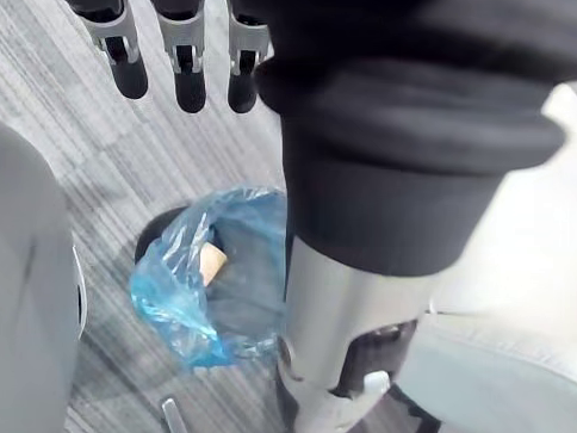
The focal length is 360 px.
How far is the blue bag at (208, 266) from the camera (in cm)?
39.2
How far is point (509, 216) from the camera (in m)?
0.546
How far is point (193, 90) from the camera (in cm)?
17.3
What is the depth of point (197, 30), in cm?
13.3
